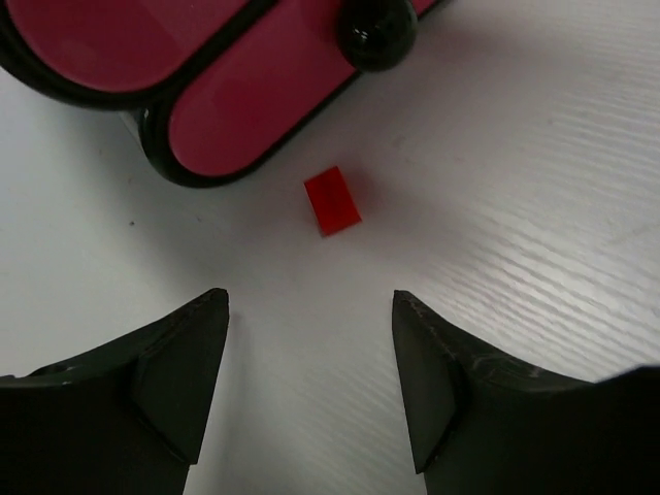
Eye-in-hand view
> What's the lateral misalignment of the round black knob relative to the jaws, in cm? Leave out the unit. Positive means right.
2.4
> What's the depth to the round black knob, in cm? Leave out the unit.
14.3
